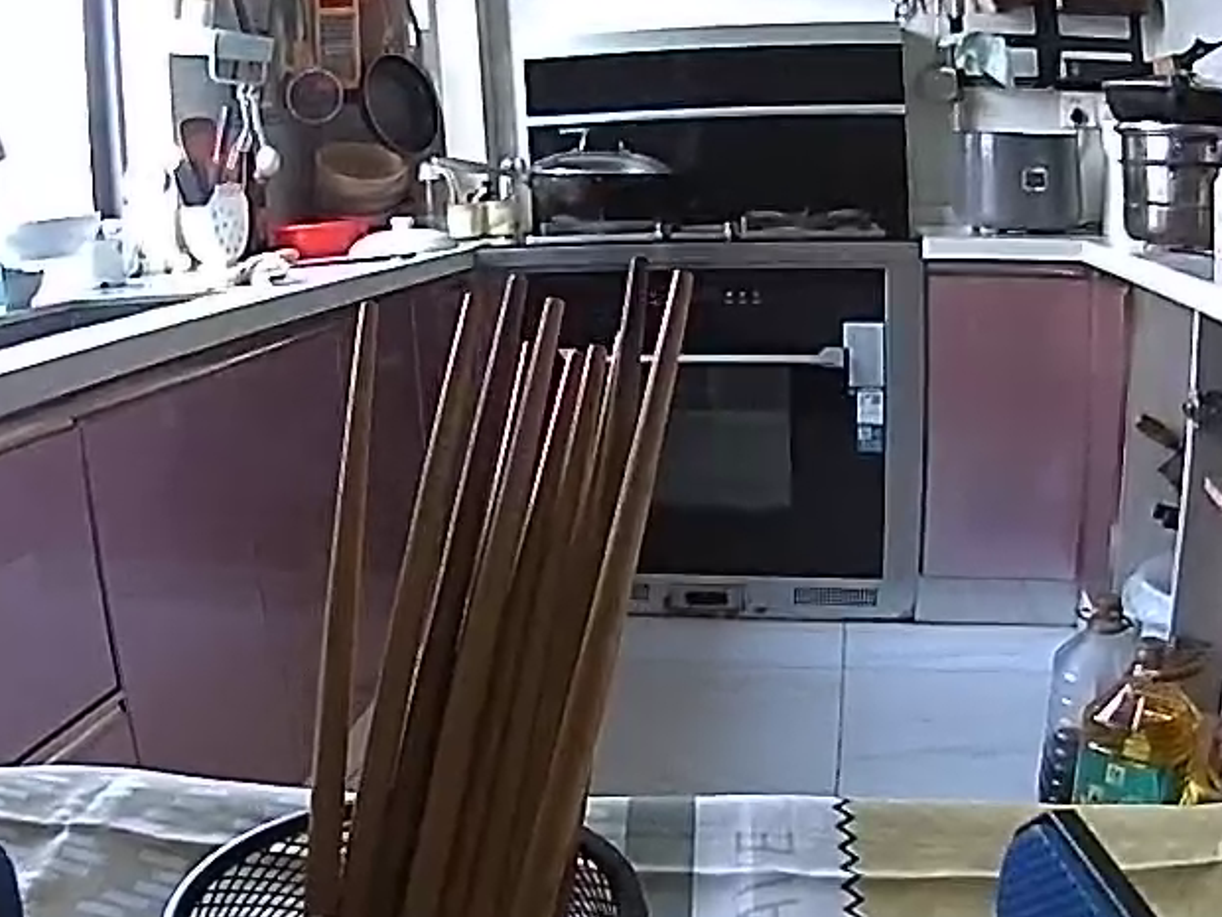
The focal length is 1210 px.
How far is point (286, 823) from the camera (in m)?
0.245
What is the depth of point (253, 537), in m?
1.613
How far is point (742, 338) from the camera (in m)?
2.381
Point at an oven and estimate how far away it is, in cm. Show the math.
Position in the image: (785, 501)
Edges: (717, 241), (717, 614)
Size in the image = 614 - 241 = 373 px
Real size: about 78.2 cm
Depth = focal length * real size / size in the image = 1210 * 78.2 / 373 = 253.7 cm
